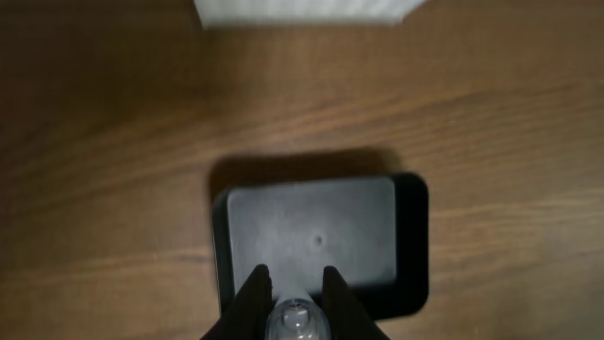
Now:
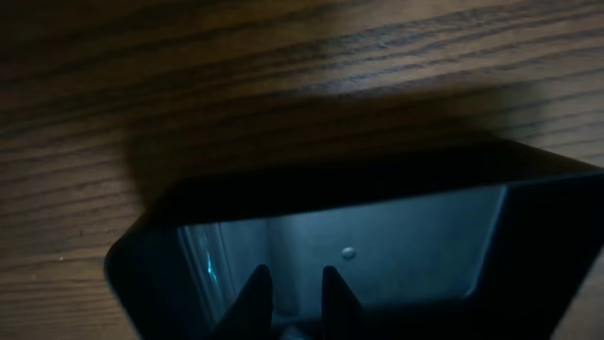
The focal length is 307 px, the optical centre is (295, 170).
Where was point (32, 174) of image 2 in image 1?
[156, 199]
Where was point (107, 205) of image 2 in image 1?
[187, 216]
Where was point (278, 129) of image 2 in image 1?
[271, 173]
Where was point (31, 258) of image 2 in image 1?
[140, 251]
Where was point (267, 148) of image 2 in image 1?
[266, 183]
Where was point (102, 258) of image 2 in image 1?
[177, 251]
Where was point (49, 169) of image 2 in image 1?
[164, 196]
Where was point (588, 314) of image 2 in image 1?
[483, 298]
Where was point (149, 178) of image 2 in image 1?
[210, 199]
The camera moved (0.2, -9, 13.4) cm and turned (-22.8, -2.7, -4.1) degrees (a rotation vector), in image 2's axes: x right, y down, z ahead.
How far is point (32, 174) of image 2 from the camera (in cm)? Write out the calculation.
Match in image 1: (156, 199)
Lens distortion: small
Without the rotation = (156, 199) rotated by (22.8, 2.7, 4.1) degrees = (170, 64)
Parallax in x = 170 − 32 = 138 px
Pixels from centre = 170 − 295 = -125 px
Depth = (focal length × move right − pixels from centre × move ahead) ÷ parallax = (307 × 0.2 − (-125) × 13.4) ÷ 138 = (61.4 − (-1675)) ÷ 138 = 1736.4 ÷ 138 = 12.6 cm
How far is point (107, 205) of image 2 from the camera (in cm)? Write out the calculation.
Match in image 1: (187, 216)
Lens distortion: small
Without the rotation = (187, 216) rotated by (22.8, 2.7, 4.1) degrees = (202, 85)
Parallax in y = 85 − 205 = -120 px
Pixels from centre = 85 − 170 = -85 px
Depth = (focal length × move down − pixels from centre × move ahead) ÷ parallax = (307 × (-9) − (-85) × 13.4) ÷ (-120) = (-2763 − (-1139)) ÷ (-120) = -1624 ÷ (-120) = 13.5 cm
